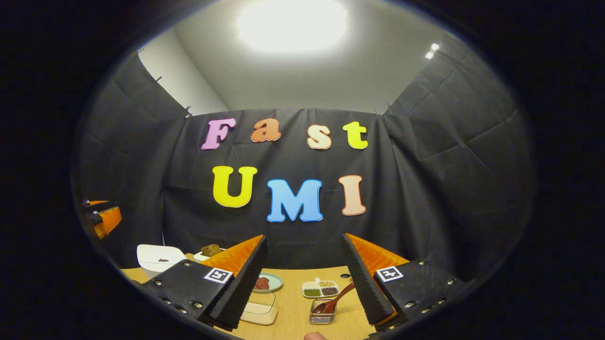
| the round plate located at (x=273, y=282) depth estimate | 53.5 centimeters |
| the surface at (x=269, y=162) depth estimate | 103.9 centimeters |
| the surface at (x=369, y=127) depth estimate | 120.9 centimeters |
